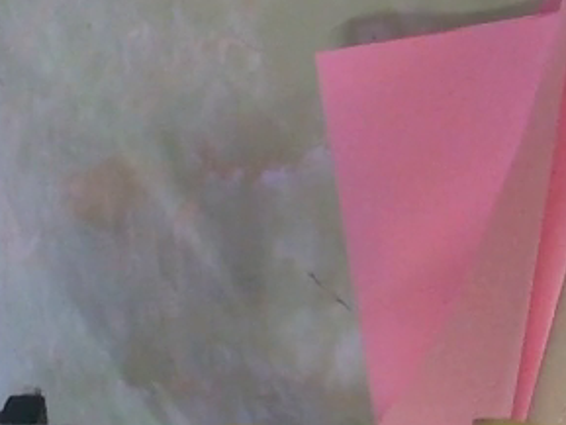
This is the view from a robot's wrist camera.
closer one (the spot at pixel (226, 200), the spot at pixel (49, 288)):
spot at pixel (226, 200)
foreground pick, the spot at pixel (128, 394) vs the spot at pixel (34, 304):
spot at pixel (128, 394)
shallower of the spot at pixel (281, 300) and the spot at pixel (42, 140):
spot at pixel (281, 300)
distance from the spot at pixel (128, 394) to the spot at pixel (281, 300) (mm):
144
measured depth of the spot at pixel (96, 71) (mm):
313
